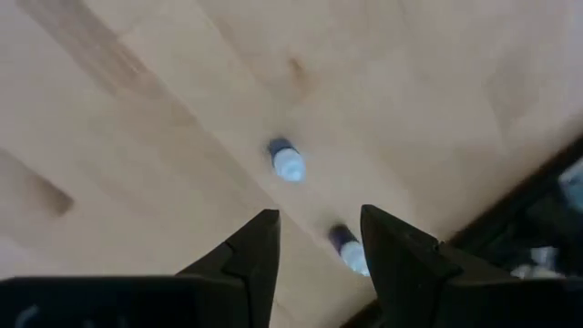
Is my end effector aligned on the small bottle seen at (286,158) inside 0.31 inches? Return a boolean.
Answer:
False
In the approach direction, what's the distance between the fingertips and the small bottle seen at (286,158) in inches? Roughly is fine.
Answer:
4
